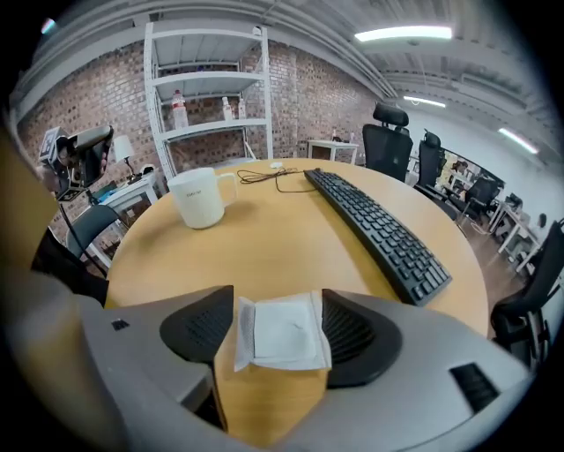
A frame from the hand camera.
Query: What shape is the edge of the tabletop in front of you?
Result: The tabletop has a rounded, curved edge.
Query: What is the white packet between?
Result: The white packet is between your two gripper fingers.
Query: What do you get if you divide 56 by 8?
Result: Seven
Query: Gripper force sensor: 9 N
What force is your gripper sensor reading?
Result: My gripper force sensor reads 9 N.
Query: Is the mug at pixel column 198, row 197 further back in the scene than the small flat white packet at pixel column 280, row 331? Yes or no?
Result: Yes.
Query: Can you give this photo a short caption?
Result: Gripper at work over an office table
